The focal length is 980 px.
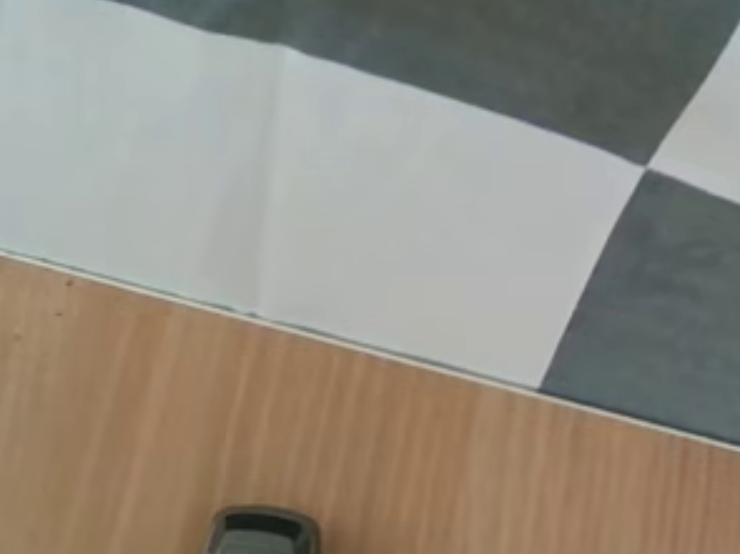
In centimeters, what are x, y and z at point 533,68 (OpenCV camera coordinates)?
(3.0, -3.8, 18.2)

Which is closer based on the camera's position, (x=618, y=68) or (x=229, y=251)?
(x=618, y=68)

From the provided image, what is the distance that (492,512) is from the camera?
24.2 centimetres

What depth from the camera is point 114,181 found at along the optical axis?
23.6 cm

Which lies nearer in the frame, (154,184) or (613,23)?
(613,23)

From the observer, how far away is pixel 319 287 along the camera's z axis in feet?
0.81

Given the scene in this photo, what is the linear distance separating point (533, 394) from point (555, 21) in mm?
113

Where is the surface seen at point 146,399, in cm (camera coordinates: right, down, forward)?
(-5.5, 3.1, 24.7)

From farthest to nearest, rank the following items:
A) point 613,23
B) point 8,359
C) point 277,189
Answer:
point 8,359 → point 277,189 → point 613,23

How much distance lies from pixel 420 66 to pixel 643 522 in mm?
132

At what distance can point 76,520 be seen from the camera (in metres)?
0.23

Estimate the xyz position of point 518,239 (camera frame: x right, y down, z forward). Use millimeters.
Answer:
(34, -8, 221)

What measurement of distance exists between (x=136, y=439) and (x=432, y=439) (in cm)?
7.3

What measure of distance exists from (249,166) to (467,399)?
0.08 meters

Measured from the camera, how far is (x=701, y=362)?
0.23 m

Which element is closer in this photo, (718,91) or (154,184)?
(718,91)

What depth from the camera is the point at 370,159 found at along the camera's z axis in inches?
8.46

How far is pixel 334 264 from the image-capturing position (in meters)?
0.24

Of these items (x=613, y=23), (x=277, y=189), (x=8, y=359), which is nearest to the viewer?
(x=613, y=23)

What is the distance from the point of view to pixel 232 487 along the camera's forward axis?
0.24 m

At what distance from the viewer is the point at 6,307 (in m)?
0.25

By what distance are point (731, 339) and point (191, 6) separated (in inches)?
5.49

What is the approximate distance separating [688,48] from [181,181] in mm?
118
